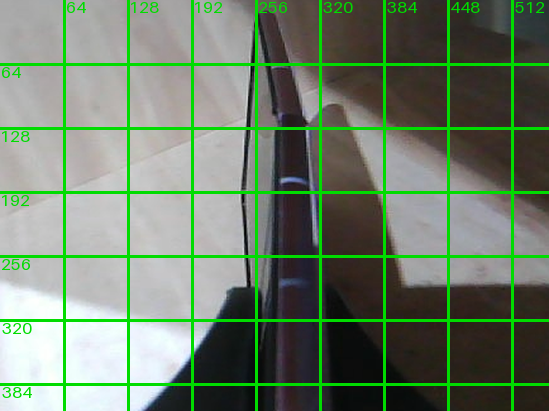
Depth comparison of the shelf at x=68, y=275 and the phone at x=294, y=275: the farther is the shelf.
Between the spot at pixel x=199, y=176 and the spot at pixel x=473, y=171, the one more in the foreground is the spot at pixel x=473, y=171.
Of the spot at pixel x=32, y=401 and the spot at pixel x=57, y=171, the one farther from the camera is the spot at pixel x=57, y=171.
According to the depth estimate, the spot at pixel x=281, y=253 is 3.7 inches from the camera.
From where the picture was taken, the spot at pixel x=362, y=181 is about 10.2 inches away.
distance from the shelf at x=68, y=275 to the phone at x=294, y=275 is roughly 7.1 inches
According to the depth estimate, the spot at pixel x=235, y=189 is 10.9 inches from the camera.
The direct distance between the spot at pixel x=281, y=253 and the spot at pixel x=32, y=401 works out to 5.6 inches.
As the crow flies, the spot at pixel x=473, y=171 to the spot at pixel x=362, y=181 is 1.8 inches.
